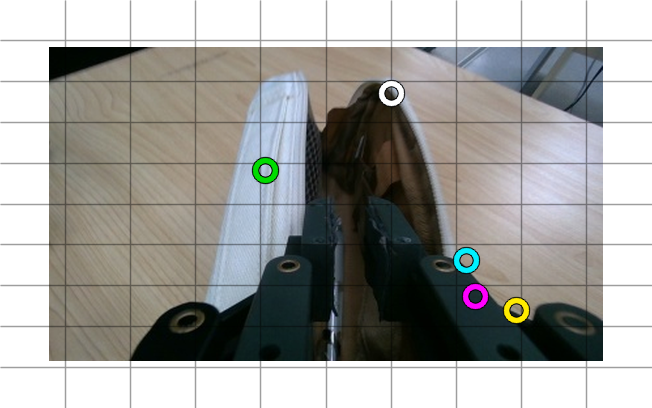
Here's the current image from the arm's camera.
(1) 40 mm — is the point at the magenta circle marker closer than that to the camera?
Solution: no
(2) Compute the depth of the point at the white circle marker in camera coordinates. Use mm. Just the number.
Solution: 145
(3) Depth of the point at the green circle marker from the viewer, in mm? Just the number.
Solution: 117
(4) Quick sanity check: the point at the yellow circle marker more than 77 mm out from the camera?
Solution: yes
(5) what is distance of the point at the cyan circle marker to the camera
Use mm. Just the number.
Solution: 208
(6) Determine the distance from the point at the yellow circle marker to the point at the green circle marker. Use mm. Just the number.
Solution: 188
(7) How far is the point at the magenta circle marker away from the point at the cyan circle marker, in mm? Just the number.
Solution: 166
